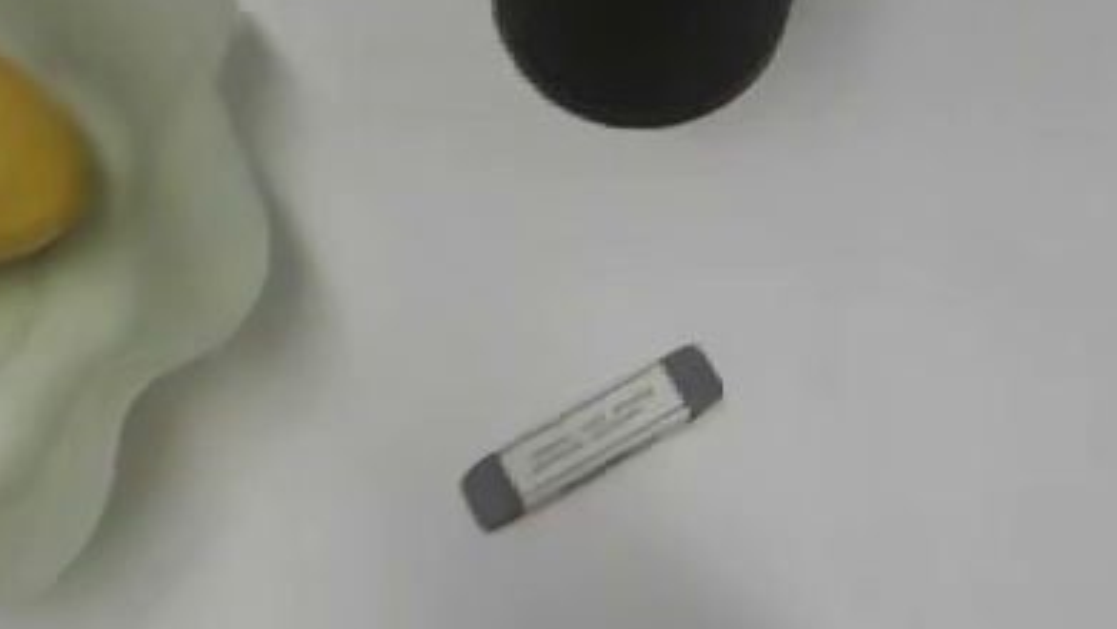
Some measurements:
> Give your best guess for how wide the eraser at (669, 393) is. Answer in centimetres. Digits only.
1.6
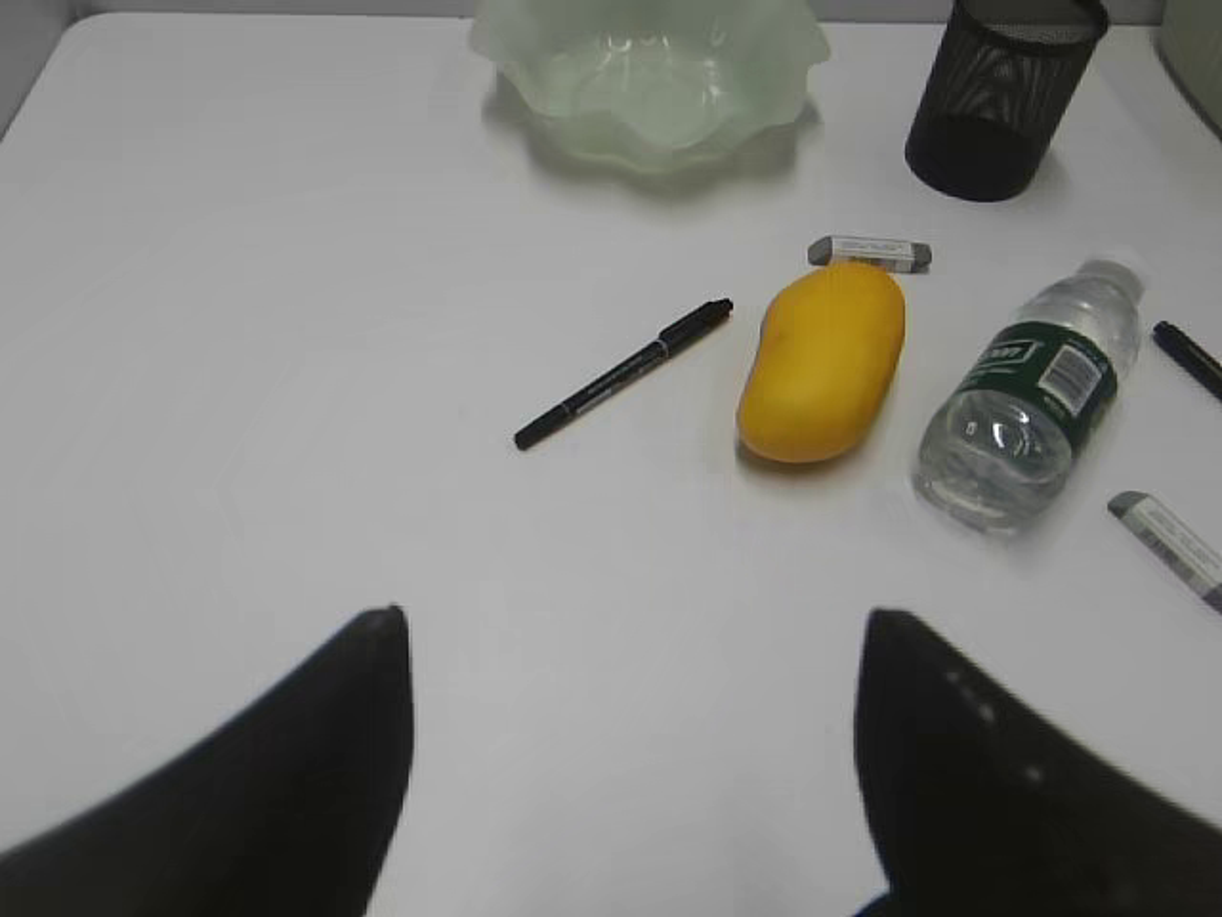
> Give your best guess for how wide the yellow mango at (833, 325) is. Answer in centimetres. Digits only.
6.1
